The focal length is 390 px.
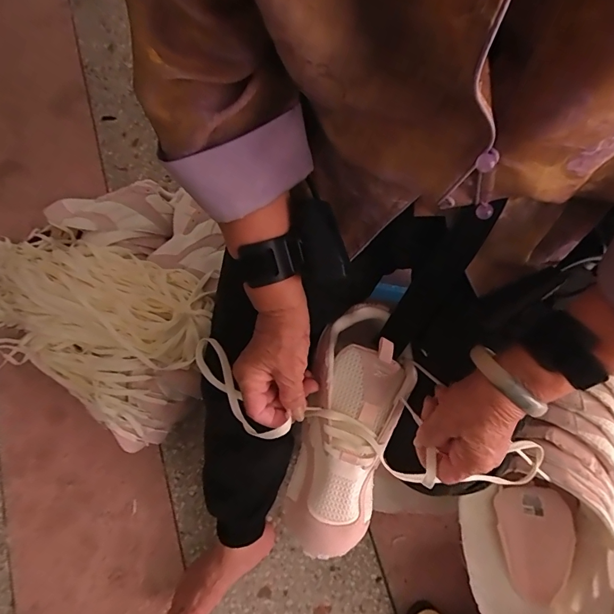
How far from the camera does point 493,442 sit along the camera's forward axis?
0.30m

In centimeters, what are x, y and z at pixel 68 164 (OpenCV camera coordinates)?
(-60.5, -36.3, 98.5)

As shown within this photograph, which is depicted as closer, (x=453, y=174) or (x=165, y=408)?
(x=453, y=174)

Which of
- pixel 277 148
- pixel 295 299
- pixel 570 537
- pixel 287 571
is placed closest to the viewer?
pixel 277 148

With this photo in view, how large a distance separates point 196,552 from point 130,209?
0.61 m

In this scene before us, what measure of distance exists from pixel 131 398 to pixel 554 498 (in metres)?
0.58

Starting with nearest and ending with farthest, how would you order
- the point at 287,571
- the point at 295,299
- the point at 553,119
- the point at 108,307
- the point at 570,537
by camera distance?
the point at 553,119, the point at 295,299, the point at 570,537, the point at 108,307, the point at 287,571

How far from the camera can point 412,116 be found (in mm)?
217

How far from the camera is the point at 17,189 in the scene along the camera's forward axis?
0.92 metres

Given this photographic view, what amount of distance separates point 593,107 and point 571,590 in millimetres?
491

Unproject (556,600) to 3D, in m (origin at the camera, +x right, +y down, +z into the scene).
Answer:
(0.272, 0.321, 0.423)

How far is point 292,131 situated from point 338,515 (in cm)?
32.8

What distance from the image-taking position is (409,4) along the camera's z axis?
0.18 metres

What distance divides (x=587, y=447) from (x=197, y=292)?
21.11 inches

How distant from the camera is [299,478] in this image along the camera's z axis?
401mm

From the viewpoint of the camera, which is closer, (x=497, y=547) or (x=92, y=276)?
(x=497, y=547)

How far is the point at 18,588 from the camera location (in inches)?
26.25

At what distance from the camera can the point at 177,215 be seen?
692mm

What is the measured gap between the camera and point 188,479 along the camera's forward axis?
27.57 inches

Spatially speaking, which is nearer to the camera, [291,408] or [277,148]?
[277,148]

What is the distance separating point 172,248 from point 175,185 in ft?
0.96

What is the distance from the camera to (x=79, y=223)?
2.217ft

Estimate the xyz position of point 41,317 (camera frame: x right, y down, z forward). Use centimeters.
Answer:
(-41.8, 1.7, 61.0)
